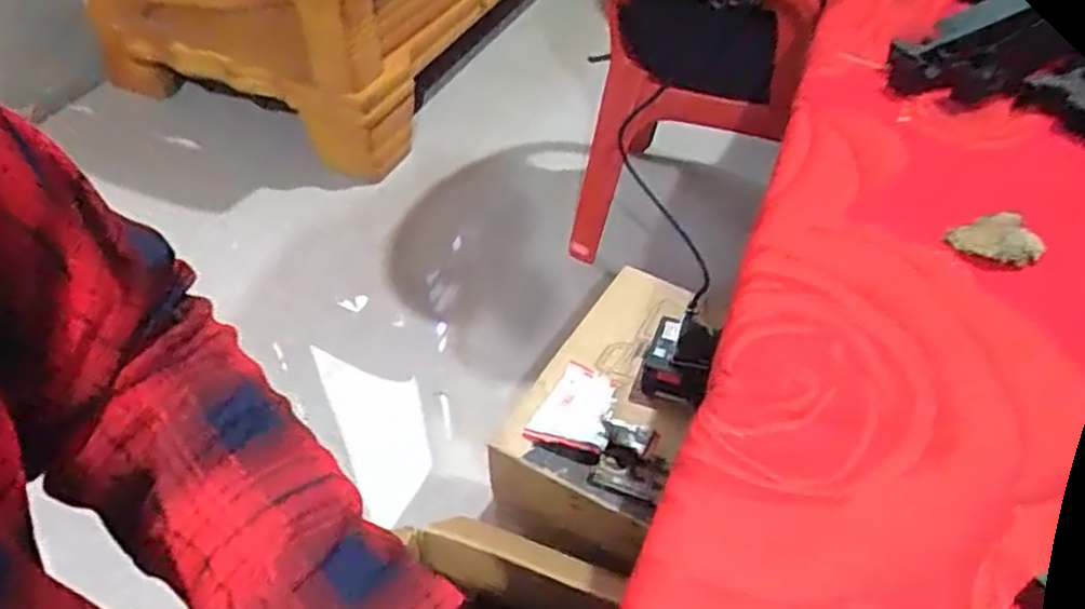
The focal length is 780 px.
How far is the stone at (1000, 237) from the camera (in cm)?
52.8
